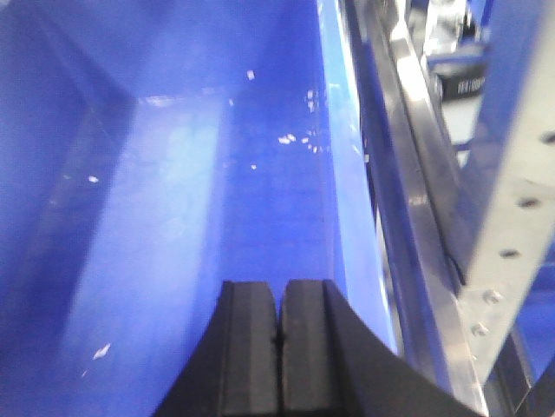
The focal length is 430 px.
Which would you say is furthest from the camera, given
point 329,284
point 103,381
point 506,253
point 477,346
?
point 477,346

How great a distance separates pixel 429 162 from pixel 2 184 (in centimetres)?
42.6

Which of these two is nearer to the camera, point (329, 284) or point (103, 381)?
point (329, 284)

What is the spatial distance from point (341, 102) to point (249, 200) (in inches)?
7.78

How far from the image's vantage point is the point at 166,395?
0.073m

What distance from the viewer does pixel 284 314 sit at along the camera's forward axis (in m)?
0.096

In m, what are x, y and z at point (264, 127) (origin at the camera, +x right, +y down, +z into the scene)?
(-0.015, -0.080, 0.524)

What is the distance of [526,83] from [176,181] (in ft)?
1.178

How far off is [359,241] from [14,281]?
366 millimetres

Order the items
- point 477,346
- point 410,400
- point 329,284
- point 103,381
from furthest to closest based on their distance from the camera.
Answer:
point 477,346
point 103,381
point 329,284
point 410,400

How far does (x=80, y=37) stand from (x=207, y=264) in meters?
0.319

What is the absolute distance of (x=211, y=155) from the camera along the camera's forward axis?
0.502 meters

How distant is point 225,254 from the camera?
16.29 inches

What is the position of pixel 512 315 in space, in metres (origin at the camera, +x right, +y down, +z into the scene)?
(0.191, 0.100, 0.351)

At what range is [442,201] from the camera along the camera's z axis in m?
0.412

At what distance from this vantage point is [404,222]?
0.431m

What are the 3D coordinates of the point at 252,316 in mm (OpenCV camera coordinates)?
(-5, 27, 92)

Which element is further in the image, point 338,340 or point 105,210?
point 105,210

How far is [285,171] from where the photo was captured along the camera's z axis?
47.4 cm

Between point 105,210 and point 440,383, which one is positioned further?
point 105,210

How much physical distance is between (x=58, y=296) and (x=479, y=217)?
0.367m

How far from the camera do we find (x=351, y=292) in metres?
0.194

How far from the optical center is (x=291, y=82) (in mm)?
557
